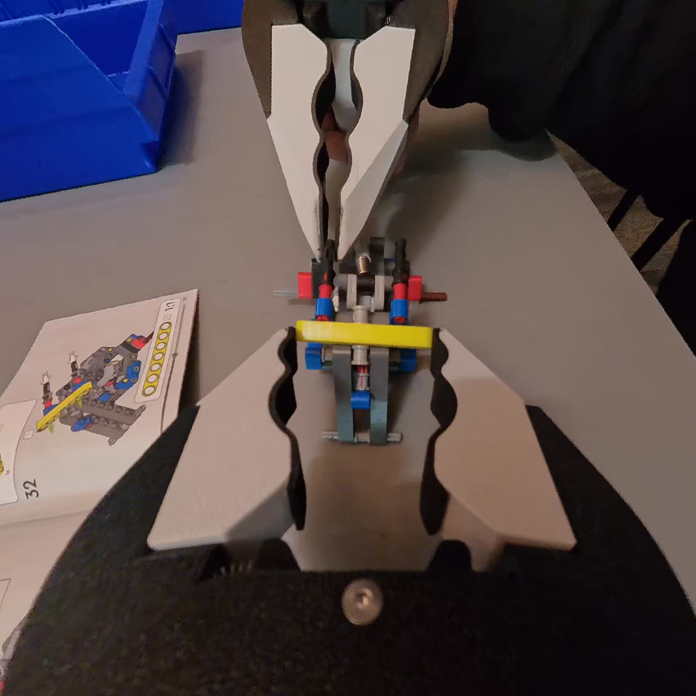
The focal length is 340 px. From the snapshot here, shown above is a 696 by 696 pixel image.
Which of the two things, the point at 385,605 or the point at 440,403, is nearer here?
the point at 385,605

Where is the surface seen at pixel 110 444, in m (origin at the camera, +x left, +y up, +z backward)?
(0.118, -0.049, -0.175)

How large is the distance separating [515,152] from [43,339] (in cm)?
35.7

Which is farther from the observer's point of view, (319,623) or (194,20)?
(194,20)

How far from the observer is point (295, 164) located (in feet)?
0.519

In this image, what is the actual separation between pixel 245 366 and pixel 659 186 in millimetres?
334

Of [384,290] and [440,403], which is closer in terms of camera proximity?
[440,403]

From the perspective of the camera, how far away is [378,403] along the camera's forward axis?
0.513ft

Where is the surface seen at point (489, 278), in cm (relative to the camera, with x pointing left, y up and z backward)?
(-9.0, 4.2, -21.1)

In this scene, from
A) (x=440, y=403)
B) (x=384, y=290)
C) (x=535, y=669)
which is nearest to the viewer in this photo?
(x=535, y=669)

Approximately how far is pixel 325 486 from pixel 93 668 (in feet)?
0.406

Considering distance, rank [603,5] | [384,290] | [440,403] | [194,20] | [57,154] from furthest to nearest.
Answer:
[194,20] → [57,154] → [603,5] → [384,290] → [440,403]

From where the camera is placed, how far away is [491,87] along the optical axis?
0.235 metres

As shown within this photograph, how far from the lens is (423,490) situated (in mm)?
78

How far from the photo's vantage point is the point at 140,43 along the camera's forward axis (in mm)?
313

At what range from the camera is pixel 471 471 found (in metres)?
0.072

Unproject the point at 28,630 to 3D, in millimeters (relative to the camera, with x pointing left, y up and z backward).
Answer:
(47, -42, -51)

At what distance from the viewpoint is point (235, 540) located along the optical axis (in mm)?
61

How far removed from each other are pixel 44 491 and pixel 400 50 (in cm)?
26.4

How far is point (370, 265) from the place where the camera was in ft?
0.563

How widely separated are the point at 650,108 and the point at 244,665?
1.090ft

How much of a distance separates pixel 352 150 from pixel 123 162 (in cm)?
24.3

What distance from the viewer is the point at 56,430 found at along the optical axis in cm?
18.2
